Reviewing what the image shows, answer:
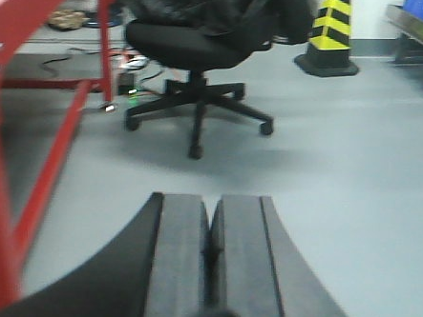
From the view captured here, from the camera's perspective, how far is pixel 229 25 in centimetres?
158.7

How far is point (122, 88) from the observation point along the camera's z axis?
2250 mm

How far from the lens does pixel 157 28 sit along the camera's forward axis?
1.676m

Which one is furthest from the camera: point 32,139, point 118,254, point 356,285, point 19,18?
point 32,139

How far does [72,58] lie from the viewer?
2620 mm

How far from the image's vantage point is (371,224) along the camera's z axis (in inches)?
61.61

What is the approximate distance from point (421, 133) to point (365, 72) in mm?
803

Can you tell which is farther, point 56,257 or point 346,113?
point 346,113

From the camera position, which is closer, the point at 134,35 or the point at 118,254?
the point at 118,254

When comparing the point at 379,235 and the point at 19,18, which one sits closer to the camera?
the point at 19,18

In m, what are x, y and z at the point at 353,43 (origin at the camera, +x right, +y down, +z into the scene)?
(0.900, -0.733, 2.972)

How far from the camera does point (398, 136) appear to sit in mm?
2104

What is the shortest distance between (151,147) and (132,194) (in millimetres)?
337

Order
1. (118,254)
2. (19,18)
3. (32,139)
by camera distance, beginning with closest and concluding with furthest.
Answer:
(118,254)
(19,18)
(32,139)

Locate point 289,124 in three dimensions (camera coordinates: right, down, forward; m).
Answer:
(0.361, -0.159, 2.177)

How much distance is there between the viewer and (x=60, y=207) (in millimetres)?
1580

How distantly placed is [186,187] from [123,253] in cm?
162.0

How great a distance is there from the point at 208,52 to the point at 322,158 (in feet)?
2.160

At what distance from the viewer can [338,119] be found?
2.235 metres

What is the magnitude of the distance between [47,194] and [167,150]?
1.936 feet

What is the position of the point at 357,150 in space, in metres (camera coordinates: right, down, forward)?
(0.609, -0.037, 1.987)

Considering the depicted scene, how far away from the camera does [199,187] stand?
5.617 feet

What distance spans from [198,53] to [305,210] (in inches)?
25.51
